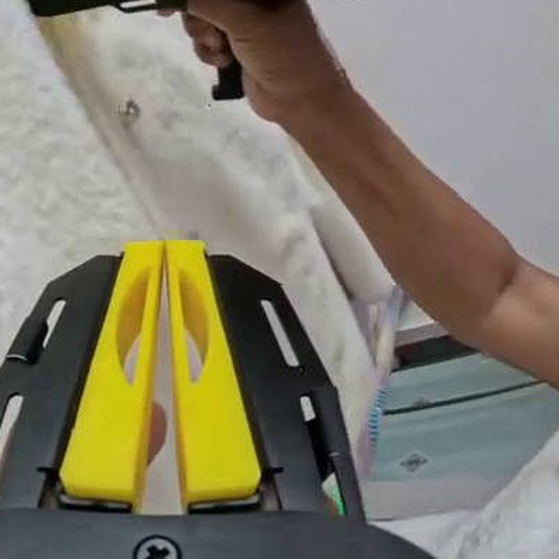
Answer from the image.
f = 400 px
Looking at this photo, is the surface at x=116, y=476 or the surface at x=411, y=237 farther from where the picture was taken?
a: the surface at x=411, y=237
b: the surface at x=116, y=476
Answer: a
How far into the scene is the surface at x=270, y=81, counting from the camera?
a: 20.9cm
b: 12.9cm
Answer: a
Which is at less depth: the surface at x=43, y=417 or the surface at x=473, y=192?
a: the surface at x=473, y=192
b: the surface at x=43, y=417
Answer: b
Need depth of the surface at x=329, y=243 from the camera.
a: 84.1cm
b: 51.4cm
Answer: b
